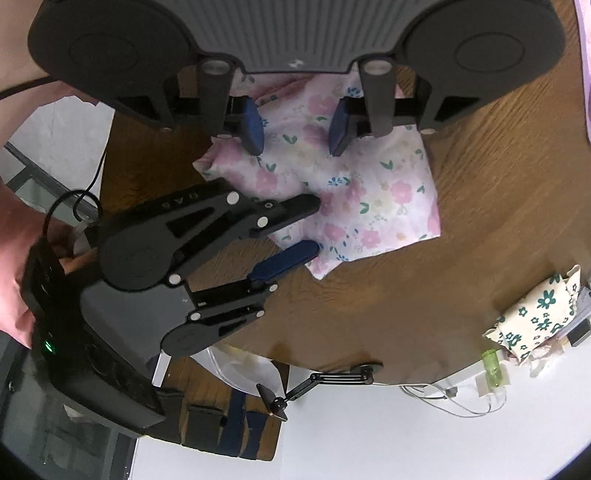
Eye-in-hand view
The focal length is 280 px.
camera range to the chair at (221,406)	62.3 cm
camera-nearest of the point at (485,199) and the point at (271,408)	the point at (485,199)
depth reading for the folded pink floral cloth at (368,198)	16.3 cm
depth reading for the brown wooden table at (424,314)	30.9 cm
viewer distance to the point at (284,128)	15.5 cm
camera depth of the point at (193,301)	16.1 cm
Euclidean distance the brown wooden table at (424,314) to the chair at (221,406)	64.9 cm
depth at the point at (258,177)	16.5 cm
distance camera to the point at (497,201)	20.2 cm
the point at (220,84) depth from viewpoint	6.6 cm
